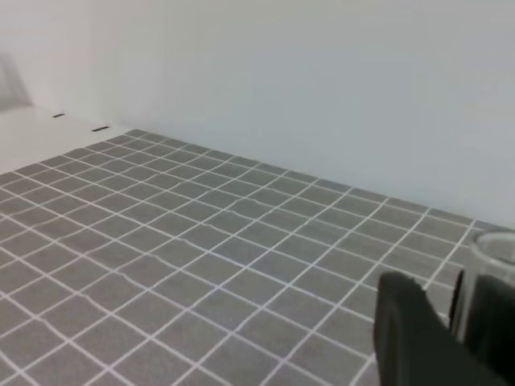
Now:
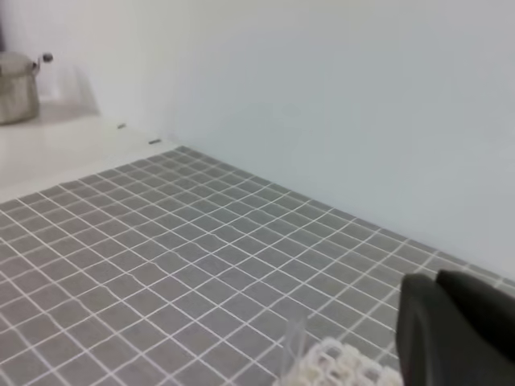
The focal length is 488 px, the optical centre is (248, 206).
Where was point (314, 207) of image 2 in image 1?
[325, 188]
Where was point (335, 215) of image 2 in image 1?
[358, 195]
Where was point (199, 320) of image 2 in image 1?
out of view
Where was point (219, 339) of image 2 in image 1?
out of view
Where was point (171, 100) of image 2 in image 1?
[116, 70]
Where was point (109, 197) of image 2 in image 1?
[27, 201]
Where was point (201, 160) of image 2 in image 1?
[164, 143]
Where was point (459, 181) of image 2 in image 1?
out of view
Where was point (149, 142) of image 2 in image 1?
[92, 130]
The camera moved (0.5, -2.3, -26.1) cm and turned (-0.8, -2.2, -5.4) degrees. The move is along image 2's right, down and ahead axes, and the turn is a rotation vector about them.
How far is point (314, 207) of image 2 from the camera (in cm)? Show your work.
Same point in image 1: (325, 188)
Lens distortion: small
With the camera's turn undone = (325, 188) rotated by (0.8, 2.2, 5.4) degrees = (346, 189)
Shift in x = 346 − 314 = 32 px
Pixels from centre = 346 − 248 = 98 px
Depth = (focal length × move right − pixels from centre × move ahead) / shift = (488 × 0.5 − 98 × (-26.1)) / 32 = (244 − (-2557.8)) / 32 = 2801.8 / 32 = 87.6 cm
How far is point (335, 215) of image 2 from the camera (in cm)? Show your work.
Same point in image 1: (358, 195)
Lens distortion: small
With the camera's turn undone = (358, 195) rotated by (0.8, 2.2, 5.4) degrees = (379, 199)
Shift in x = 379 − 335 = 44 px
Pixels from centre = 379 − 248 = 131 px
Depth = (focal length × move right − pixels from centre × move ahead) / shift = (488 × 0.5 − 131 × (-26.1)) / 44 = (244 − (-3419.1)) / 44 = 3663.1 / 44 = 83.3 cm
